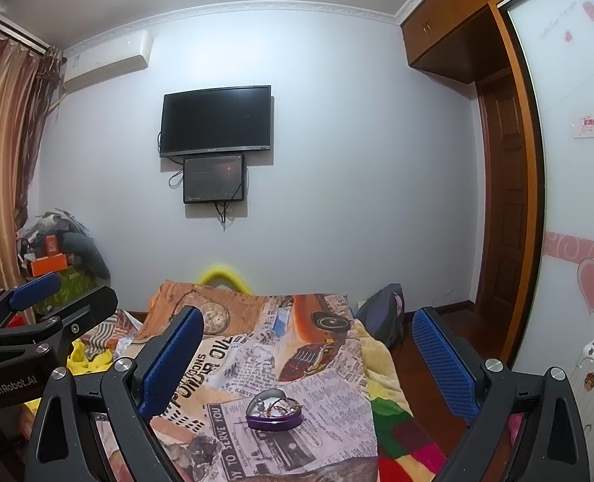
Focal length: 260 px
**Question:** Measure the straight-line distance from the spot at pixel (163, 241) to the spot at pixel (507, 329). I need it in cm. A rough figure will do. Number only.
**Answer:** 257

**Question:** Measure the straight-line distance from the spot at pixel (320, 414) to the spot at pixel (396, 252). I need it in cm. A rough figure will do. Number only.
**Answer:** 155

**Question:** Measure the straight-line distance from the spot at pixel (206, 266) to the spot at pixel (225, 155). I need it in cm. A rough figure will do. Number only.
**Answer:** 72

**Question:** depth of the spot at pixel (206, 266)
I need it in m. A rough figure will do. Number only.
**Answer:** 1.65

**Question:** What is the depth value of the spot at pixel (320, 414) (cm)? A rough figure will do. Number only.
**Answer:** 41

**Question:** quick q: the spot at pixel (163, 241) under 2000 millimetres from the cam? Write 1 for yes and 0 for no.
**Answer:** 1

